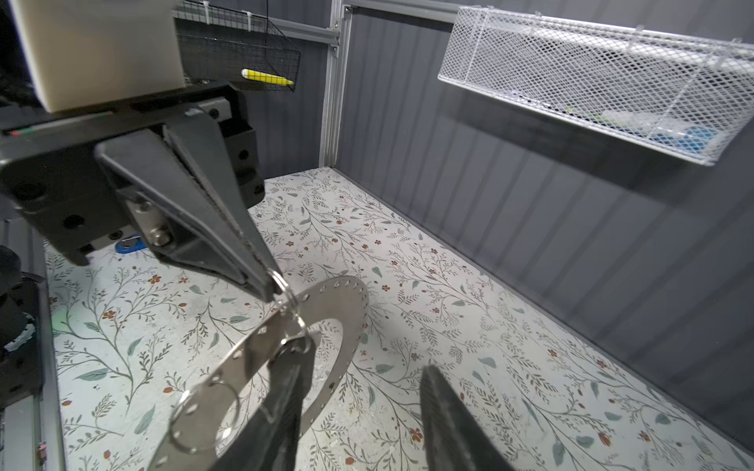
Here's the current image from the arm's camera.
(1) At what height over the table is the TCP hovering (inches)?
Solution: ~11.9 in
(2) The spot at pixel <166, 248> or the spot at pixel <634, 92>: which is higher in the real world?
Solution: the spot at pixel <634, 92>
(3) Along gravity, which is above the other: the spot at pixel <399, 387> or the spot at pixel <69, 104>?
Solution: the spot at pixel <69, 104>
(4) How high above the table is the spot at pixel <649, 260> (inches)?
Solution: ~7.1 in
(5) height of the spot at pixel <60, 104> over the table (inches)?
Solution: ~14.0 in
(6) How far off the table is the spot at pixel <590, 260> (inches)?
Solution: ~5.1 in
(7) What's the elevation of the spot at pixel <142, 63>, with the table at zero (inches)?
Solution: ~14.6 in
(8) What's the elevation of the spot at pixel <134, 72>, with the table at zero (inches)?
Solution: ~14.4 in
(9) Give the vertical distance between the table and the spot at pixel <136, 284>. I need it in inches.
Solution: ~0.0 in
